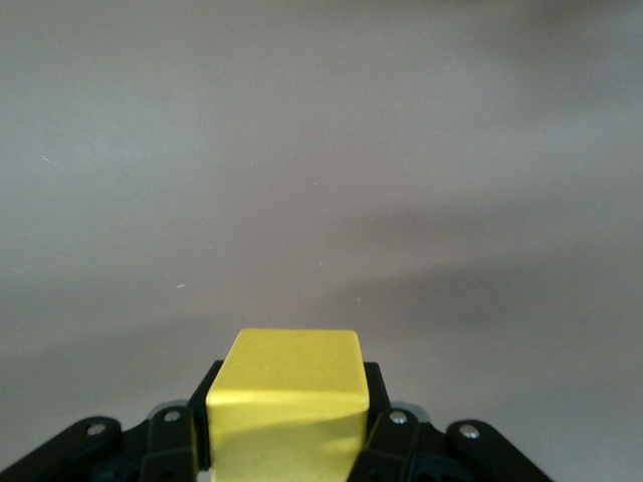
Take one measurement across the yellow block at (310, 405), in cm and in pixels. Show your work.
Real size ~ 5.0 cm
Edges: (207, 405), (368, 405)
Size in the image = 368 - 207 = 161 px
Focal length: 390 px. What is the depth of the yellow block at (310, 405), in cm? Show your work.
Depth = focal length * real size / size in the image = 390 * 5.0 / 161 = 12.1 cm
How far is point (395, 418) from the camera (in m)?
0.114
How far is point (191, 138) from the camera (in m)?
0.308
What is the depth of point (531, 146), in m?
0.326
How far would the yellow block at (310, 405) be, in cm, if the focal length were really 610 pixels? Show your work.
Depth = focal length * real size / size in the image = 610 * 5.0 / 161 = 18.9 cm
